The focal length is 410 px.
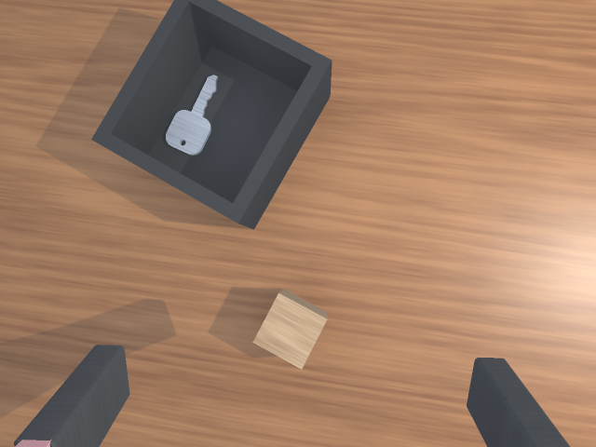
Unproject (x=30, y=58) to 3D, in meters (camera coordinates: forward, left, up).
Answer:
(0.284, 0.185, 0.114)

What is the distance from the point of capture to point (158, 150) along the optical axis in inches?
10.66

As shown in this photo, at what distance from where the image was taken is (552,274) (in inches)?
9.98

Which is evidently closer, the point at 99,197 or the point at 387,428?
the point at 387,428

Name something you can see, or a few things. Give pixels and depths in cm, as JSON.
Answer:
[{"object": "cube", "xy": [291, 328], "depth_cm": 23.0}, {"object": "bin", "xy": [232, 111], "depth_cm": 27.0}, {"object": "key", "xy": [193, 123], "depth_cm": 26.8}]

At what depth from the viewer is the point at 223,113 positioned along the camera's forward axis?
27.0 cm

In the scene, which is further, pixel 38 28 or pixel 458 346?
pixel 38 28

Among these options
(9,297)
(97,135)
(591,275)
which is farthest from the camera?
(9,297)

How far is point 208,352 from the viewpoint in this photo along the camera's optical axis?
0.262 meters

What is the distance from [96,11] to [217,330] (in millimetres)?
233

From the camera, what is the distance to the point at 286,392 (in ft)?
0.844

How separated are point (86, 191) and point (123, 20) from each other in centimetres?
12.0

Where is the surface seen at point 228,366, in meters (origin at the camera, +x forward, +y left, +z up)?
(0.261, 0.044, -0.091)

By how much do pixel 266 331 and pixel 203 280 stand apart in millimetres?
61

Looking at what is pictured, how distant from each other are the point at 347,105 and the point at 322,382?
17.7cm

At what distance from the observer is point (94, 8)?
284mm

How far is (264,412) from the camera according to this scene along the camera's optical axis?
0.257 metres

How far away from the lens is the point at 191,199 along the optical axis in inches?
10.64
